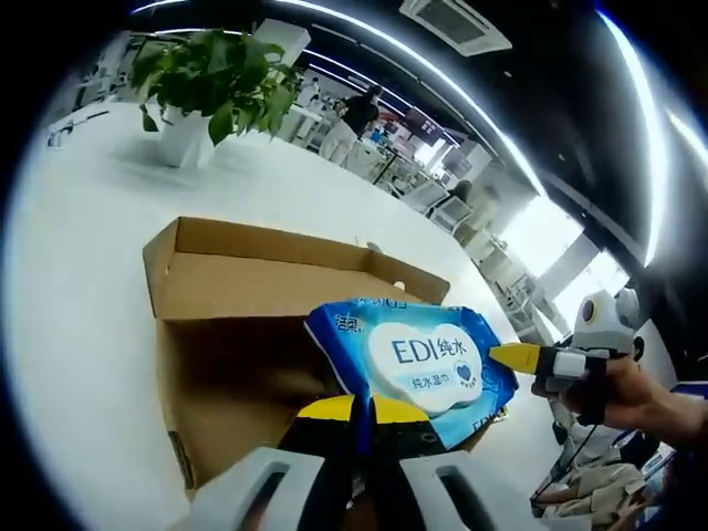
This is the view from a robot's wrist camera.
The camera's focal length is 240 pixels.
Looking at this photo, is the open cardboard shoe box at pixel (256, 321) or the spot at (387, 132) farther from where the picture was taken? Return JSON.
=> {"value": "spot at (387, 132)"}
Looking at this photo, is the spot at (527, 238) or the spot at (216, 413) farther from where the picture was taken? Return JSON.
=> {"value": "spot at (527, 238)"}
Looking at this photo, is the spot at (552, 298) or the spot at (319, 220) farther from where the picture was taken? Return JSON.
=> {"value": "spot at (552, 298)"}
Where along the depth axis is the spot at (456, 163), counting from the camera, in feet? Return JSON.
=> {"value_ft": 9.8}
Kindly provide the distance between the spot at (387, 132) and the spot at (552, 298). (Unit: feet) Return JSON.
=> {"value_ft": 16.9}
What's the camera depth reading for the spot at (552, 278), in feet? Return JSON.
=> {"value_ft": 10.8}
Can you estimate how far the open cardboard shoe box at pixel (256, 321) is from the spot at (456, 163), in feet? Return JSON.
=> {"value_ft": 12.3}
